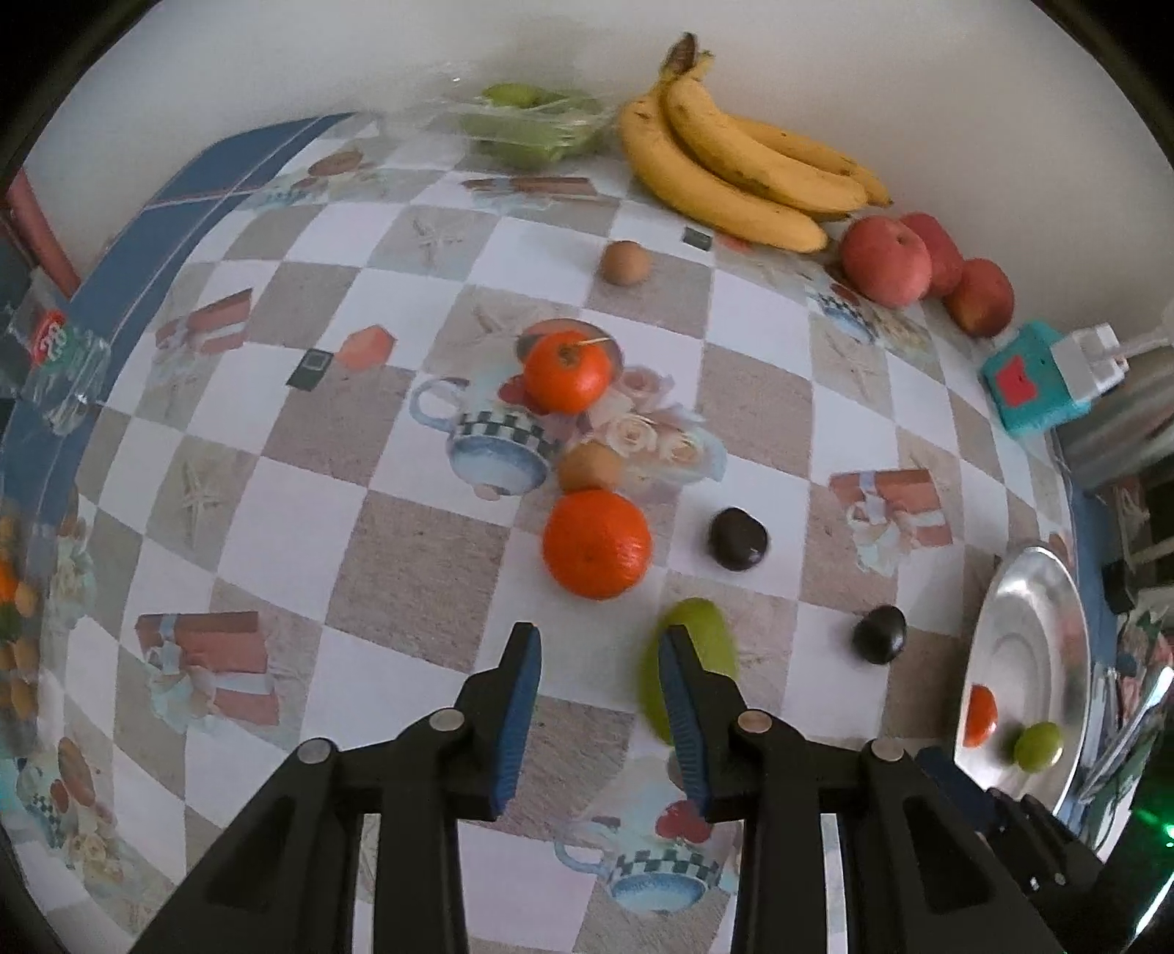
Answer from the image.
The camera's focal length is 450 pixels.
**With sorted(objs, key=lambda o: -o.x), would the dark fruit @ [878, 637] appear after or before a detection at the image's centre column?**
Before

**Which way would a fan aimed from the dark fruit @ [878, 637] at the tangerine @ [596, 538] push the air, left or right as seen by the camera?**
Left

